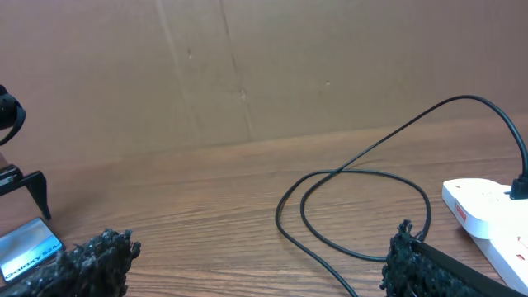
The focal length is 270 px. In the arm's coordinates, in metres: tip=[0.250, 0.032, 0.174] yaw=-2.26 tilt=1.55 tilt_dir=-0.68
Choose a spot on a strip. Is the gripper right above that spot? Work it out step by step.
Strip: at (487, 209)
Going straight down, the gripper lands: below the picture
Error right in the picture ≈ 0.197 m
Error up in the picture ≈ 0.139 m
Picture right, in the arm's axes = (cos(yaw), sin(yaw)) = (cos(-2.26), sin(-2.26)) = (-0.636, -0.772)
Picture up, in the arm's axes = (-sin(yaw), cos(yaw)) = (0.772, -0.636)
Move = error right · picture right + error up · picture up = 0.197 · (-0.636, -0.772) + 0.139 · (0.772, -0.636) = (-0.018, -0.240) m
Goal = tip + move = (0.250, 0.032) + (-0.018, -0.240) = (0.232, -0.208) m
Length of the move = √((-0.018)² + (-0.240)²) = 0.241 m
Lined up (within 0.02 m)? 0.241 ≥ 0.02, so no
